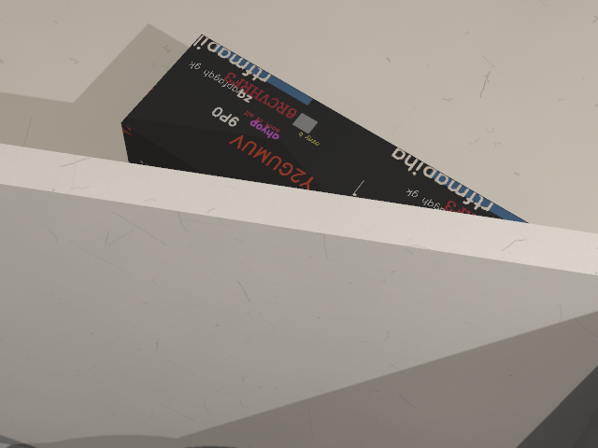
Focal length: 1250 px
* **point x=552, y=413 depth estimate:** 11.4 inches
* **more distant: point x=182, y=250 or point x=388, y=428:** point x=388, y=428
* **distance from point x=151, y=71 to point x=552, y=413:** 8.8 inches
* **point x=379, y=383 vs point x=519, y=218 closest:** point x=379, y=383
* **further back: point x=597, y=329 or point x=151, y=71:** point x=151, y=71
